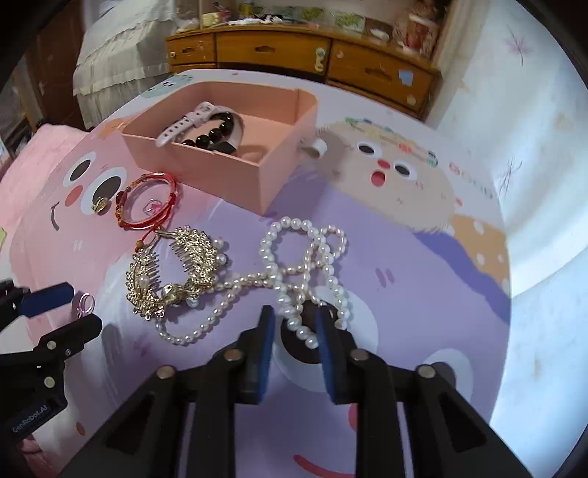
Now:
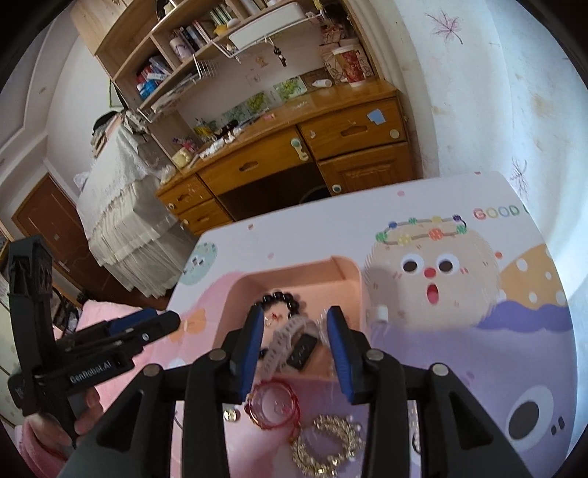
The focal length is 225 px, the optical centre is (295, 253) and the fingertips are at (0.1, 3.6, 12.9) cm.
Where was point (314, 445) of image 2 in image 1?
[159, 263]
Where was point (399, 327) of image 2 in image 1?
[328, 181]
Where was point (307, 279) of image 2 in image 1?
[259, 112]
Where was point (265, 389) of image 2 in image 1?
[151, 183]
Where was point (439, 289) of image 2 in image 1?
[386, 179]
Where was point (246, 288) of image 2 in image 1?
[197, 95]
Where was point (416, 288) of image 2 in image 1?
[364, 165]
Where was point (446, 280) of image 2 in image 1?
[398, 179]
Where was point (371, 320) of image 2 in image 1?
[303, 145]
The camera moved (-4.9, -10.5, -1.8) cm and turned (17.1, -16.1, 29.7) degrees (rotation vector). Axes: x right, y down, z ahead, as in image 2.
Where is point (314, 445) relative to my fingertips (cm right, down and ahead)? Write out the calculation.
Same point in image 1: (159, 263)
Lens distortion: too large to triangulate
Estimated depth ≈ 16.3 cm
Right of the camera ≈ 1.9 cm
Down from the camera ≈ 19.3 cm
Offset = (right, down, depth) − fingertips = (1.9, 19.3, 16.3) − (0.1, 3.6, 12.9) = (1.8, 15.7, 3.4) cm
Between the fingers? no
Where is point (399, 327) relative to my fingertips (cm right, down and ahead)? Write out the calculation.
Same point in image 1: (328, 181)
Lens distortion: too large to triangulate
Estimated depth ≈ 20.8 cm
Right of the camera ≈ 10.9 cm
Down from the camera ≈ 7.8 cm
Offset = (right, down, depth) − fingertips = (10.9, 7.8, 20.8) − (0.1, 3.6, 12.9) = (10.8, 4.2, 7.9) cm
Between the fingers? no
